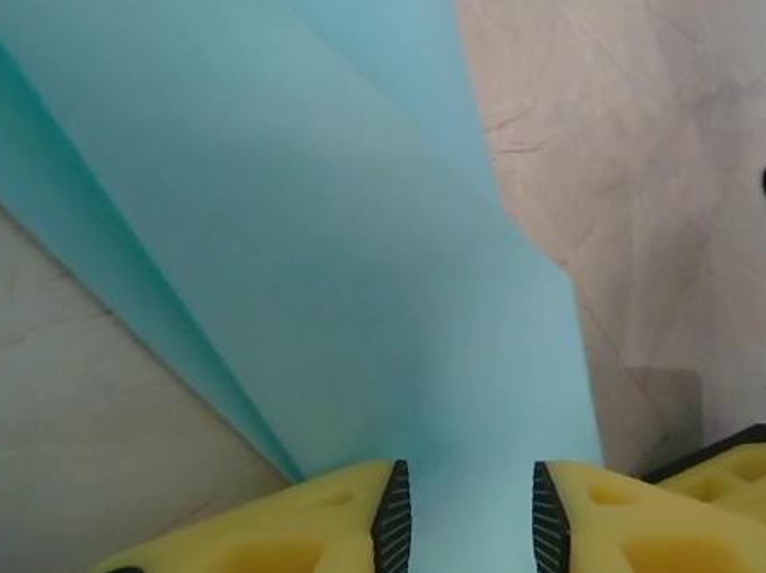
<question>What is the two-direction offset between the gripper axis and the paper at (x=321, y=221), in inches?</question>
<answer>0.8 inches to the left, 1.3 inches up.</answer>
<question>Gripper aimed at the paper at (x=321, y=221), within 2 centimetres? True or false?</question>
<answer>False.</answer>
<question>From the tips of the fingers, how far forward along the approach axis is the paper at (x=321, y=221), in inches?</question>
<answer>Roughly 0.8 inches.</answer>
